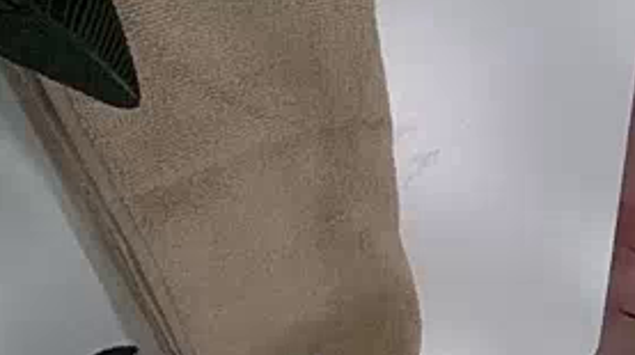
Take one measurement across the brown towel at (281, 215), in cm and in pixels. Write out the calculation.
Real size ~ 18.6 cm
Endpoints: (84, 243), (397, 199)
Size in the image = sqrt((397 - 84)**2 + (243 - 199)**2) = 316 px
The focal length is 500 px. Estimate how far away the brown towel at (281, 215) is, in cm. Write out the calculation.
Depth = focal length * real size / size in the image = 500 * 18.6 / 316 = 29.4 cm
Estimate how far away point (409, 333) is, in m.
0.386
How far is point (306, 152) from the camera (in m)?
0.279
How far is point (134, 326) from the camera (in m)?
0.278
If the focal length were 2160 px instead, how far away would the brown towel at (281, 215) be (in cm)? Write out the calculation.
Depth = focal length * real size / size in the image = 2160 * 18.6 / 316 = 127.1 cm
